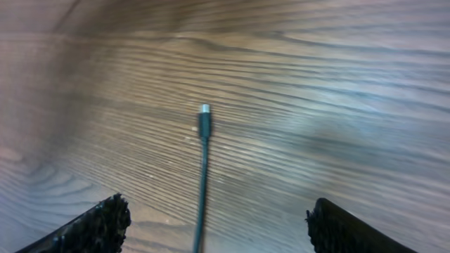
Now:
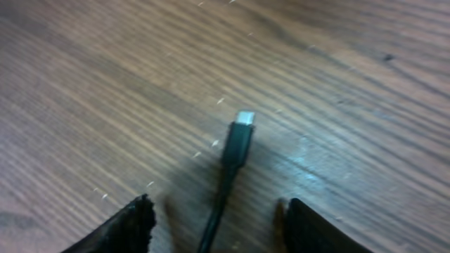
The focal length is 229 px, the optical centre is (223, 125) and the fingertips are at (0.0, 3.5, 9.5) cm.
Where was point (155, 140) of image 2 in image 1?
[164, 138]
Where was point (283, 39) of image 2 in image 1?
[213, 49]
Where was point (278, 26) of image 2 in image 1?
[209, 41]
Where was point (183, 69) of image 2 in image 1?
[165, 92]
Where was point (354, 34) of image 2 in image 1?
[255, 26]
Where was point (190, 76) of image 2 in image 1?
[170, 95]
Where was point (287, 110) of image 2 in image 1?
[227, 94]
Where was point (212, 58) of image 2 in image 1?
[179, 79]
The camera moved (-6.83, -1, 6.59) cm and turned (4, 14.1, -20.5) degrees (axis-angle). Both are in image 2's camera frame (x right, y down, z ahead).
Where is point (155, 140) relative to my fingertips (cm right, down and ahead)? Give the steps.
Match in image 1: (164, 138)
Lens distortion: small
Without the rotation = (164, 138) rotated by (-4, -14.1, 20.5) degrees = (95, 121)
Parallax in x = 95 − 155 = -60 px
Pixels from centre = 95 − 223 = -128 px
Depth = (focal length × move right − pixels from centre × move ahead) / parallax = (229 × (-6.83) − (-128) × 6.59) / (-60) = (-1564.07 − (-843.52)) / (-60) = -720.55 / (-60) = 12.0 cm
Right of the camera = (x − centre x) × depth / focal length = (155 − 223) × 12.0 / 229 = -3.6 cm
Down from the camera = (y − centre y) × depth / focal length = (140 − 125) × 12.0 / 229 = 0.8 cm
Offset = (right, down, depth) − fingertips = (-3.6, 0.8, 12.0) − (0.0, 3.5, 9.5) = (-3.6, -2.7, 2.5) cm
If I closed now, would that point be between the fingertips? no
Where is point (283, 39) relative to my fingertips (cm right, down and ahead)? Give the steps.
Match in image 1: (213, 49)
Lens distortion: small
Without the rotation = (213, 49) rotated by (-4, -14.1, 20.5) degrees = (182, 56)
Parallax in x = 182 − 283 = -101 px
Pixels from centre = 182 − 223 = -41 px
Depth = (focal length × move right − pixels from centre × move ahead) / parallax = (229 × (-6.83) − (-41) × 6.59) / (-101) = (-1564.07 − (-270.19)) / (-101) = -1293.88 / (-101) = 12.8 cm
Right of the camera = (x − centre x) × depth / focal length = (283 − 223) × 12.8 / 229 = 3.4 cm
Down from the camera = (y − centre y) × depth / focal length = (39 − 125) × 12.8 / 229 = -4.8 cm
Offset = (right, down, depth) − fingertips = (3.4, -4.8, 12.8) − (0.0, 3.5, 9.5) = (3.4, -8.3, 3.3) cm
If I closed now, would that point be between the fingertips? no
